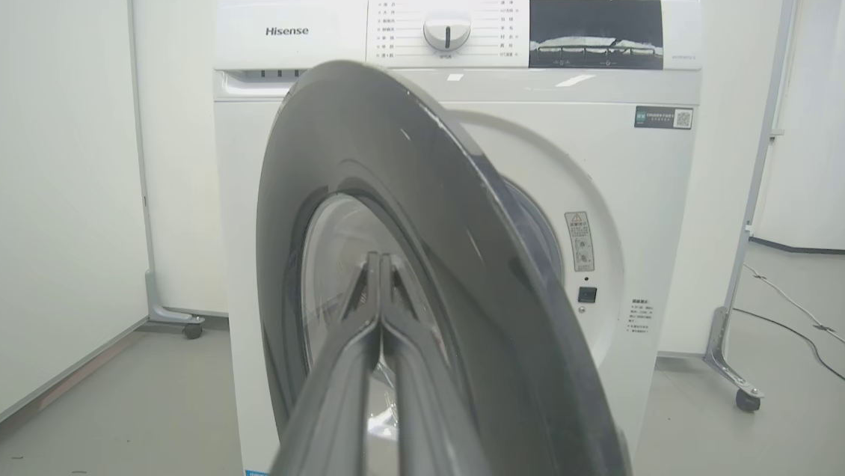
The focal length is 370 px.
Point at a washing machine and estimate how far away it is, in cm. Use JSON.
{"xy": [549, 76], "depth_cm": 41.9}
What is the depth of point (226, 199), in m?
0.500
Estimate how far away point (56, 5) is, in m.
0.801
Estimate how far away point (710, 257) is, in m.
0.956
